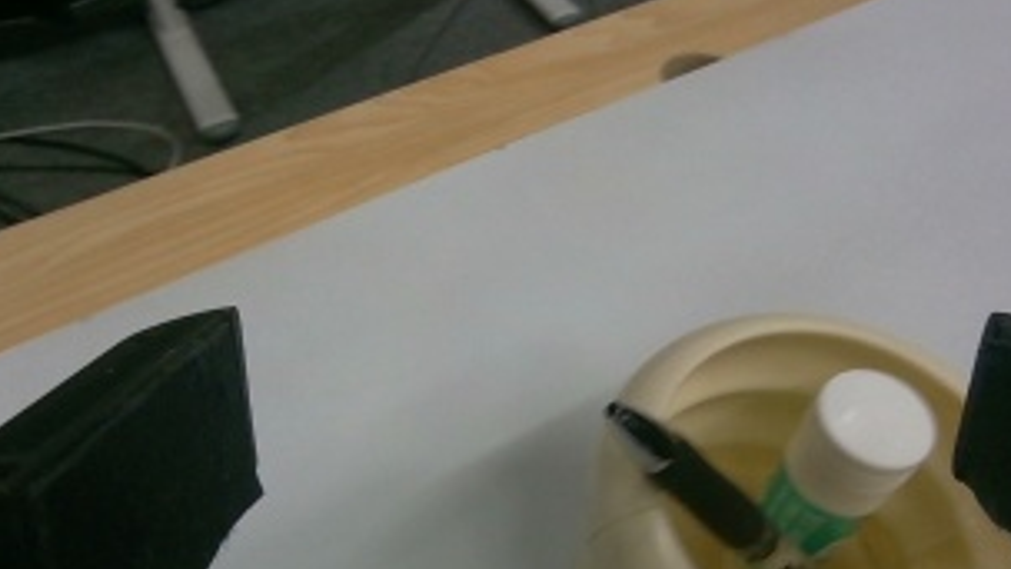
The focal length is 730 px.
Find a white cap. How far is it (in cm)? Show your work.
Position in the image: (859, 447)
Opposite edges: (803, 494), (908, 388)
Size in pixels = sqrt((908 - 803)^2 + (494 - 388)^2) = 149 px
Real size ≈ 3.4 cm
Depth = focal length * real size / size in pixels = 730 * 3.4 / 149 = 16.7 cm
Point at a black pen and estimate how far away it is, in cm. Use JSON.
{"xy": [670, 460], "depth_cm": 13.8}
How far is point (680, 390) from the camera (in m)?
0.17
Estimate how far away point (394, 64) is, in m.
1.50
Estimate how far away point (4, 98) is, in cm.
139.4
